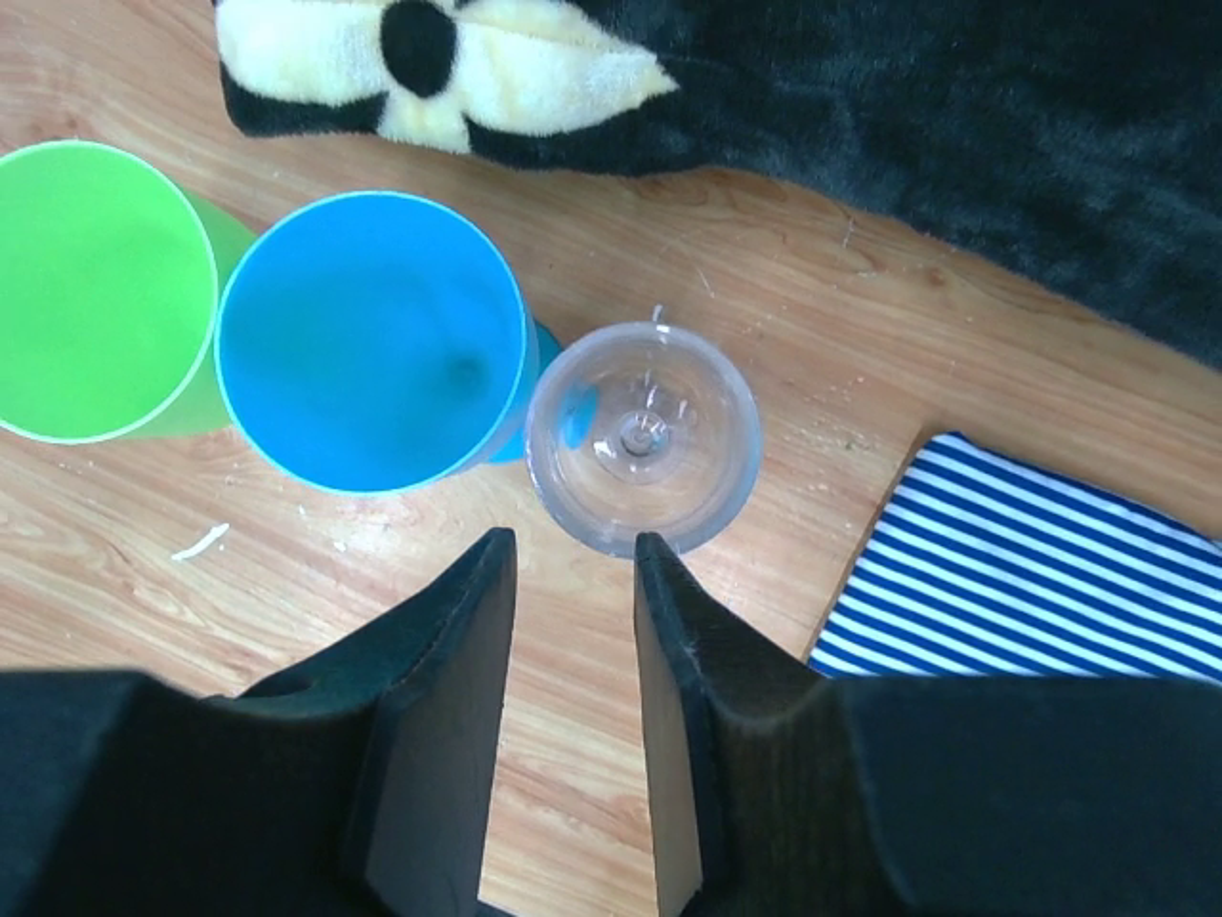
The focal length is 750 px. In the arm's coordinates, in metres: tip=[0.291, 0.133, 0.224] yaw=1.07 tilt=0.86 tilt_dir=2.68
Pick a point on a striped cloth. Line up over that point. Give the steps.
Striped cloth: pixel (999, 564)
Spot straight below the gripper: (609, 491)
Offset right in the picture ~ 0.180 m
Offset up in the picture ~ -0.031 m
Picture right, in the arm's axes = (cos(yaw), sin(yaw)) = (cos(1.07), sin(1.07)) = (0.480, 0.877)
Picture up, in the arm's axes = (-sin(yaw), cos(yaw)) = (-0.877, 0.480)
Move = offset right * picture right + offset up * picture up = 0.180 * (0.480, 0.877) + (-0.031) * (-0.877, 0.480) = (0.114, 0.143) m
Goal = tip + move = (0.291, 0.133) + (0.114, 0.143) = (0.405, 0.276) m
Distance to move = sqrt(0.114**2 + 0.143**2) = 0.183 m
Lined up before the move (within 0.02 m)? 0.183 >= 0.02, so no
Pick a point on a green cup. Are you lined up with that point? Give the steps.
Green cup: pixel (117, 258)
Spot straight below the gripper: (609, 491)
Offset right in the picture ~ -0.159 m
Offset up in the picture ~ 0.084 m
Picture right, in the arm's axes = (cos(yaw), sin(yaw)) = (cos(1.07), sin(1.07)) = (0.480, 0.877)
Picture up, in the arm's axes = (-sin(yaw), cos(yaw)) = (-0.877, 0.480)
Move = offset right * picture right + offset up * picture up = -0.159 * (0.480, 0.877) + 0.084 * (-0.877, 0.480) = (-0.150, -0.099) m
Goal = tip + move = (0.291, 0.133) + (-0.150, -0.099) = (0.141, 0.034) m
Distance to move = sqrt((-0.150)**2 + (-0.099)**2) = 0.180 m
Lined up (within 0.02 m)? 0.180 >= 0.02, so no
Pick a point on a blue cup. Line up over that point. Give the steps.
Blue cup: pixel (384, 352)
Spot straight below the gripper: (609, 491)
Offset right in the picture ~ -0.077 m
Offset up in the picture ~ 0.056 m
Picture right, in the arm's axes = (cos(yaw), sin(yaw)) = (cos(1.07), sin(1.07)) = (0.480, 0.877)
Picture up, in the arm's axes = (-sin(yaw), cos(yaw)) = (-0.877, 0.480)
Move = offset right * picture right + offset up * picture up = -0.077 * (0.480, 0.877) + 0.056 * (-0.877, 0.480) = (-0.086, -0.041) m
Goal = tip + move = (0.291, 0.133) + (-0.086, -0.041) = (0.205, 0.092) m
Distance to move = sqrt((-0.086)**2 + (-0.041)**2) = 0.095 m
Lined up before the move (within 0.02 m)? 0.095 >= 0.02, so no
